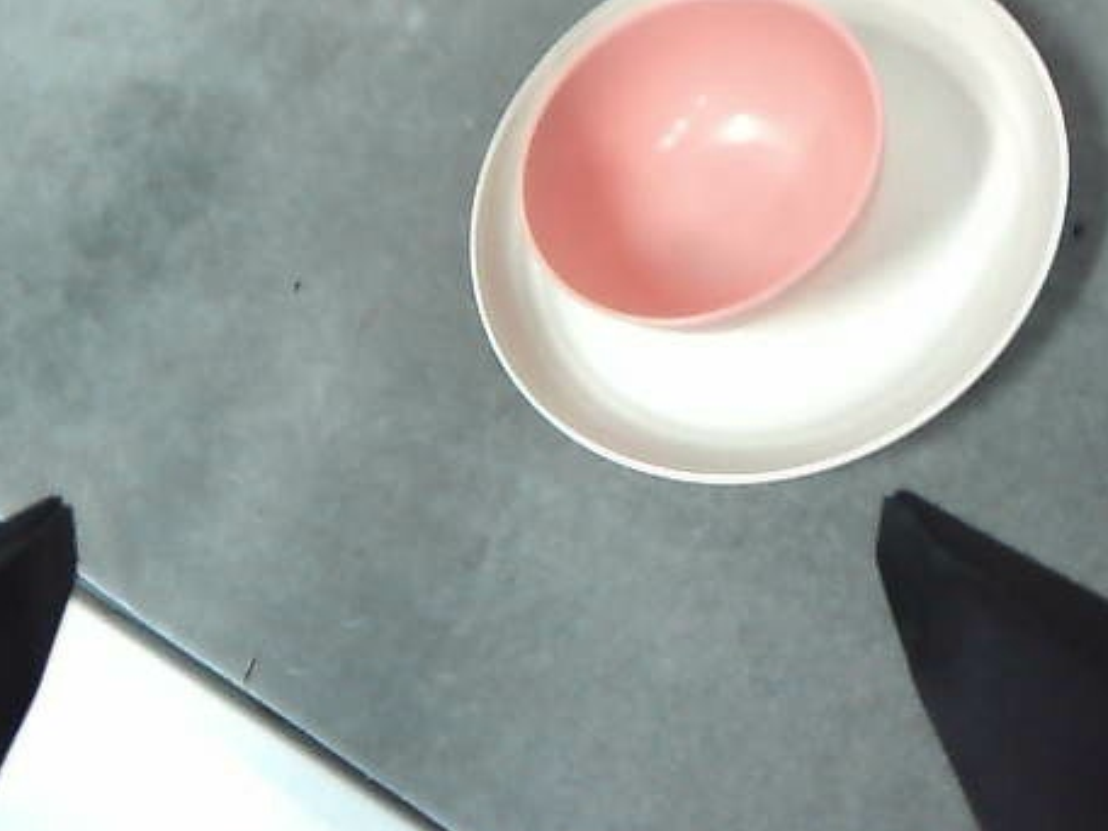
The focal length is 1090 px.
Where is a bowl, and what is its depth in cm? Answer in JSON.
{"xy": [708, 142], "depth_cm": 40.7}
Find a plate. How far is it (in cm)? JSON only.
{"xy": [793, 389], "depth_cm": 36.0}
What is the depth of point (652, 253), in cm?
39.1
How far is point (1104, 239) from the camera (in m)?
0.336
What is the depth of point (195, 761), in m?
0.413
